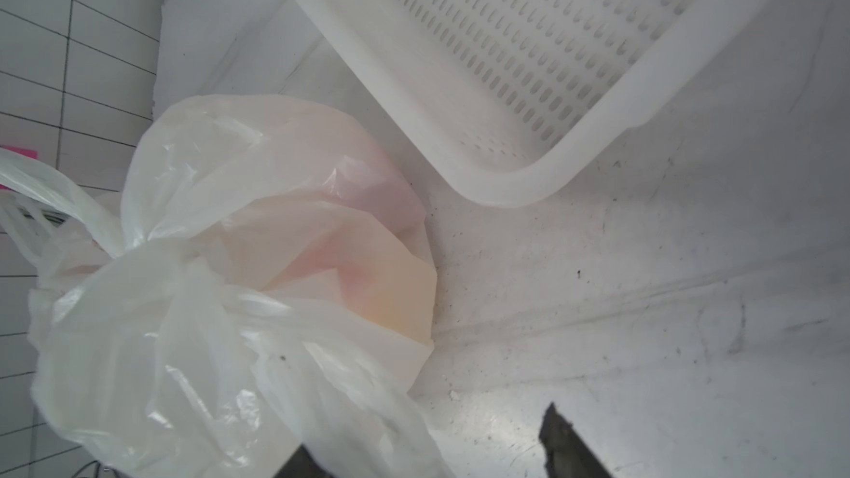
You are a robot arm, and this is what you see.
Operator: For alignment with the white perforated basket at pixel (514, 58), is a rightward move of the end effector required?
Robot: Yes
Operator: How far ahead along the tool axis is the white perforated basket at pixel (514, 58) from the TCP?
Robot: About 22 cm
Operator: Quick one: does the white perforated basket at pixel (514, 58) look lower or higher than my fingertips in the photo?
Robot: Higher
